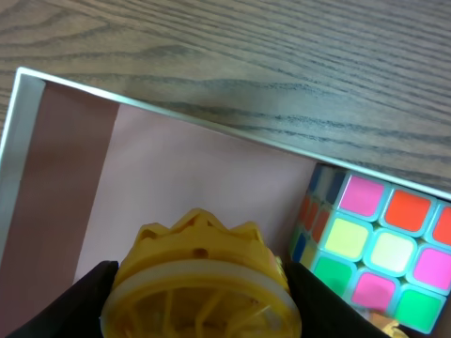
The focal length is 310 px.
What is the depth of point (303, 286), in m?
0.08
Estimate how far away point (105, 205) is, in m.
0.21
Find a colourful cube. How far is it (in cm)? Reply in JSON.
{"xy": [432, 273], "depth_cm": 12.6}
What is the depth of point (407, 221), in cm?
12.6
